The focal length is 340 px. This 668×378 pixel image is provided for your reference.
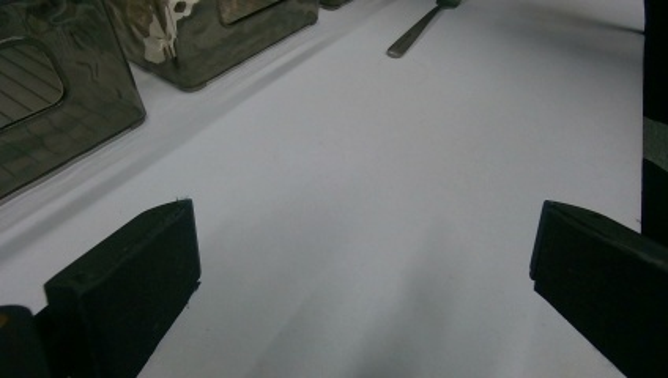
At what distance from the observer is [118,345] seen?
0.204ft

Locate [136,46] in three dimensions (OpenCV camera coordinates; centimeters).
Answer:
(-12.7, -9.2, 21.8)

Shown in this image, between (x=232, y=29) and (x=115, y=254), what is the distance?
19.9 centimetres

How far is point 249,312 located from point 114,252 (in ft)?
0.261

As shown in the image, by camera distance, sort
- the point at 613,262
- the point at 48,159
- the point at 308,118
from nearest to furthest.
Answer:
the point at 613,262, the point at 48,159, the point at 308,118

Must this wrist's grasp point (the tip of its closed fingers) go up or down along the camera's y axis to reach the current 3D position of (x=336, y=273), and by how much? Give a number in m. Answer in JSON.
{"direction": "down", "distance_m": 0.029}

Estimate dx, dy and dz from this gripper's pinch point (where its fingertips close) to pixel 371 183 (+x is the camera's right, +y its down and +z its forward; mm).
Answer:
(10, -11, 73)

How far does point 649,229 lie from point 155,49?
11.98 inches

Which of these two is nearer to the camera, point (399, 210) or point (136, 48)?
point (399, 210)

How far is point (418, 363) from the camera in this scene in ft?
0.425

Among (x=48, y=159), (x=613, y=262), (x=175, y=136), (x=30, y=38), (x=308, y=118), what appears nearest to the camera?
(x=613, y=262)

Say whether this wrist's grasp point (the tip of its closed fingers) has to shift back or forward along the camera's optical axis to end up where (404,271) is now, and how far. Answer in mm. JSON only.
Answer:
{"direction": "forward", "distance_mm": 41}

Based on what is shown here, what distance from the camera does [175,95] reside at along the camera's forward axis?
0.718 feet

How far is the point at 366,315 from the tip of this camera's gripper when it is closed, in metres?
0.051

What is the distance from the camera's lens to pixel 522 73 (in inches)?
11.07

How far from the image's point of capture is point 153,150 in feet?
0.611

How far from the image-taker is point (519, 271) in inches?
6.28

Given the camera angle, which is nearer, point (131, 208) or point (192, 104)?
point (131, 208)

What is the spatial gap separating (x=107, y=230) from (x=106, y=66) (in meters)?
0.081

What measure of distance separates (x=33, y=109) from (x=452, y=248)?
0.661 feet

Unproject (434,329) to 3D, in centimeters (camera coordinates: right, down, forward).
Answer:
(4.1, 5.7, 13.8)

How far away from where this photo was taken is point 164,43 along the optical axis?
0.200 m

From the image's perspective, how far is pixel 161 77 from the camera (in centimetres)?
22.7

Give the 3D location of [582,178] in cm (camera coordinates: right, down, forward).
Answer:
(15.0, -0.6, 20.5)

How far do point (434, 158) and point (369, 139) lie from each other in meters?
0.040

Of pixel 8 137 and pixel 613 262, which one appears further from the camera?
pixel 8 137

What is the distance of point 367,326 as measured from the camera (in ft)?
0.449
